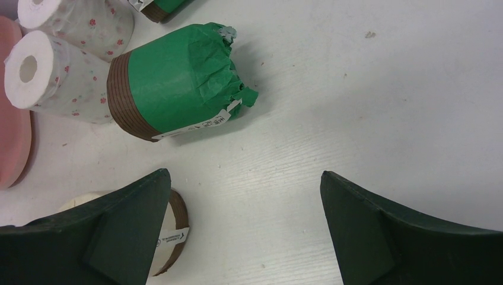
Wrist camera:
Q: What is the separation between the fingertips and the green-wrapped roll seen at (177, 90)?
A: approx 0.155 m
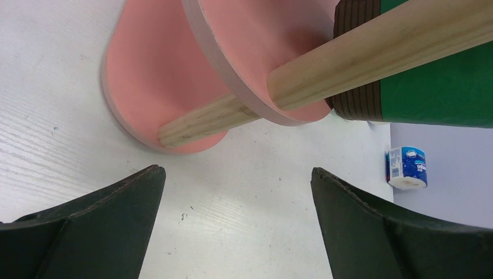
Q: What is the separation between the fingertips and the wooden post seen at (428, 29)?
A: approx 0.114 m
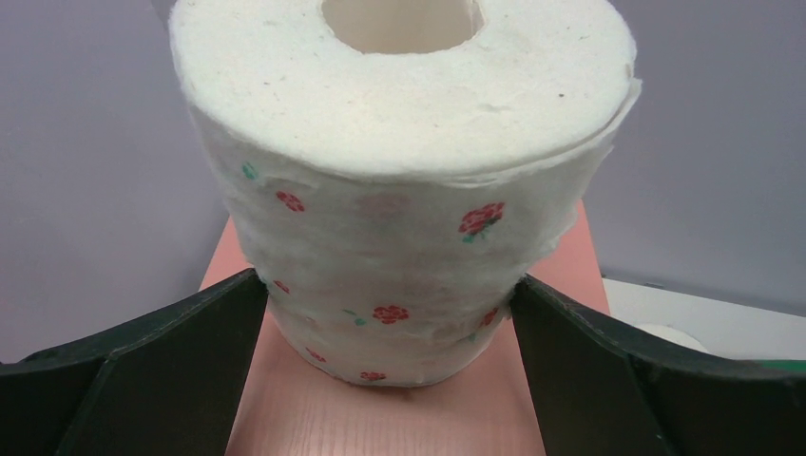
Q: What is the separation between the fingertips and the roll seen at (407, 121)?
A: approx 0.088 m
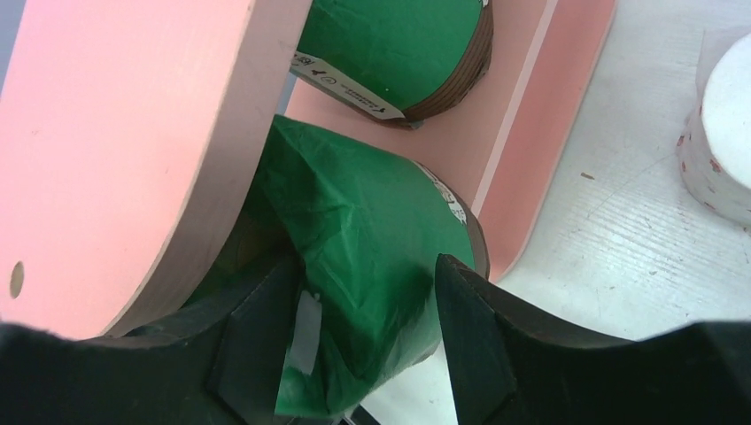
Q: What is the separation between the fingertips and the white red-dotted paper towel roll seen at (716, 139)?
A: approx 0.228 m
